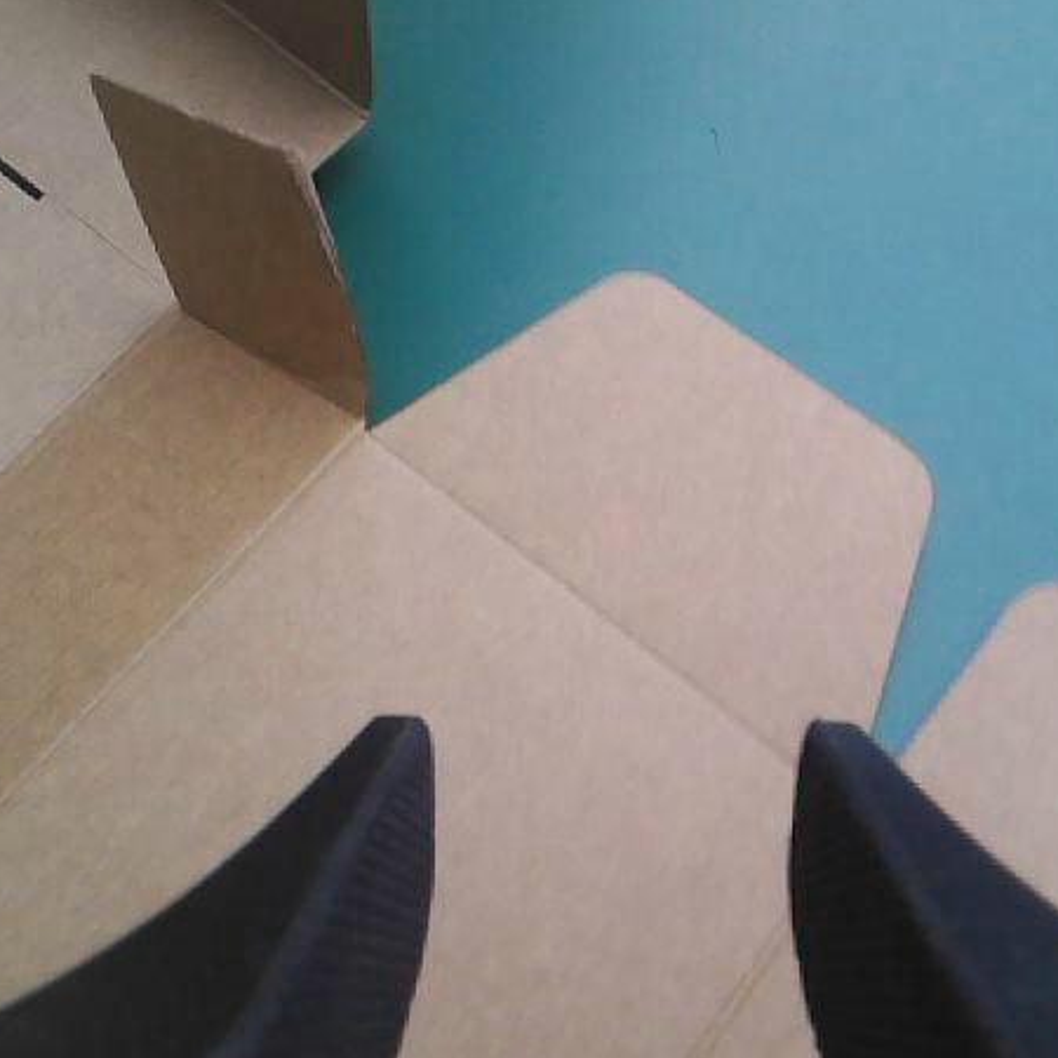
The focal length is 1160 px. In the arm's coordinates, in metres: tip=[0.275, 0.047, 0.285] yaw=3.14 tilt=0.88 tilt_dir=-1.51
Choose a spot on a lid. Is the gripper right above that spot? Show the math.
Lid: at (650, 506)
Where the gripper would land: (661, 1014)
Gap right in the image ≈ -0.001 m
Gap up in the image ≈ 0.148 m
Image right, in the arm's axes = (cos(yaw), sin(yaw)) = (cos(3.14), sin(3.14)) = (-1.000, 0.002)
Image up, in the arm's axes = (-sin(yaw), cos(yaw)) = (-0.002, -1.000)
Move = gap right × image right + gap up × image up = -0.001 × (-1.000, 0.002) + 0.148 × (-0.002, -1.000) = (0.001, -0.148) m
Target = tip + move = (0.275, 0.047) + (0.001, -0.148) = (0.276, -0.101) m
Distance to move = √(0.001² + (-0.148)²) = 0.148 m
Lined up (within 0.02 m)? 0.148 ≥ 0.02, so no
